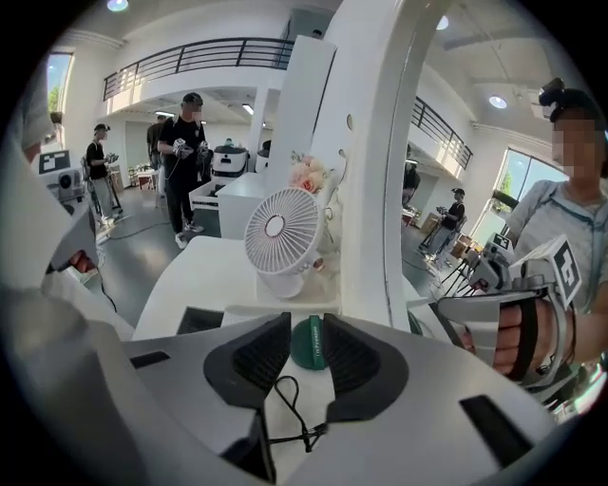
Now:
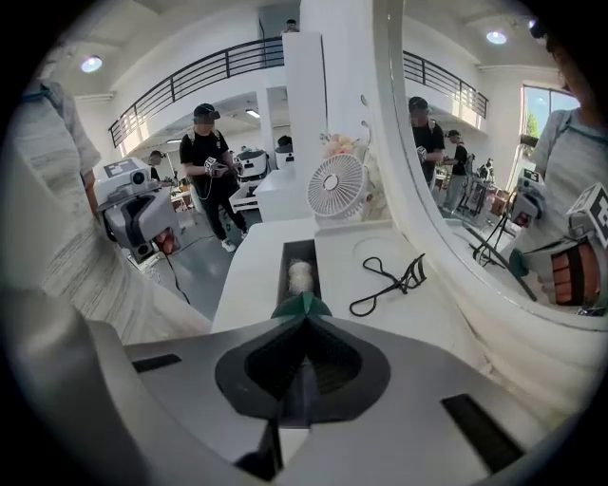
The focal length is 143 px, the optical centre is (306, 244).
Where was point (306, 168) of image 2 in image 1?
[277, 181]
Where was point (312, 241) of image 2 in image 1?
[220, 314]
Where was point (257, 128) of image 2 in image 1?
[248, 125]
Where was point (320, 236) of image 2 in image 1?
[231, 312]
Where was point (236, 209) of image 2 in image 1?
[194, 206]
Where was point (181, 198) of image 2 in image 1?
[150, 176]
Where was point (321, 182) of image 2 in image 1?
[263, 223]
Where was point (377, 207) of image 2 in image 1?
[330, 269]
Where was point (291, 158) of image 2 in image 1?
[267, 165]
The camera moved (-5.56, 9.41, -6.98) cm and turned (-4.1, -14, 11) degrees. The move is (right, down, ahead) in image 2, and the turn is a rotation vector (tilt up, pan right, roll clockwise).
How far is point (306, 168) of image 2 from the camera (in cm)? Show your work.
In image 1: (277, 181)
Lens distortion: small
Without the rotation = (277, 181) rotated by (4.1, 14, -11) degrees = (299, 174)
Parallax in x = 299 - 306 = -7 px, too small to triangulate
Depth by eye ~ 100.7 cm
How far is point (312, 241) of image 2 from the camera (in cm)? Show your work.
In image 1: (220, 314)
Lens distortion: too large to triangulate
Depth by eye ~ 24.7 cm
